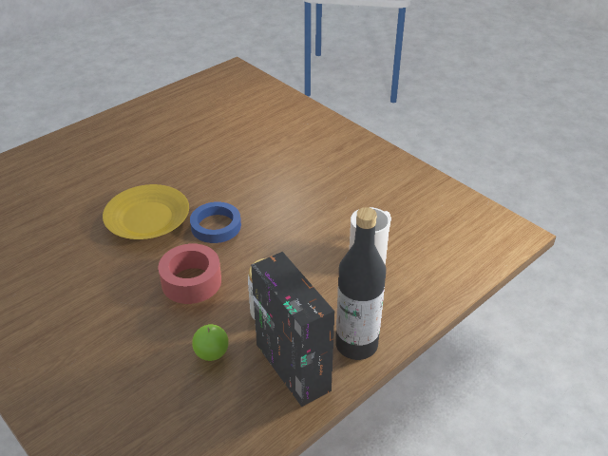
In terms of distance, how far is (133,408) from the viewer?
1.134m

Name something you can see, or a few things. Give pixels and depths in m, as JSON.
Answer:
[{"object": "box", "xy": [294, 327], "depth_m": 1.031}]

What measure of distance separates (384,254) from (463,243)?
19.4cm

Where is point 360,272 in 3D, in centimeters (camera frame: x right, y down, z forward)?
(8.8, 6.9, 107.9)

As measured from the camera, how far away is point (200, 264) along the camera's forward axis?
1368 mm

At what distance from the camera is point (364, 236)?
104.8 cm

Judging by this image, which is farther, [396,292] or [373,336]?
[396,292]

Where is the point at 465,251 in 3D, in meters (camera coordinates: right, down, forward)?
(0.330, 0.047, 1.415)

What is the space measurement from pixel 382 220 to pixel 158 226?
1.562ft

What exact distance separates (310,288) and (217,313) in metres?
0.294

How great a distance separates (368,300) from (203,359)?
306mm

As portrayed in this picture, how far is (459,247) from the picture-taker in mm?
1424

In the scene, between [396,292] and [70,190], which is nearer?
[396,292]

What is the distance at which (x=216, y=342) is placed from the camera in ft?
3.851

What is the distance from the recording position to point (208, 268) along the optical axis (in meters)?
1.311

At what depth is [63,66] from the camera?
10.781 feet

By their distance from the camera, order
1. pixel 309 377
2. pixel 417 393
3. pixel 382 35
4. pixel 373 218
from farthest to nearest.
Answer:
pixel 382 35 > pixel 417 393 > pixel 309 377 > pixel 373 218

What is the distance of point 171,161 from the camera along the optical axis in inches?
65.02
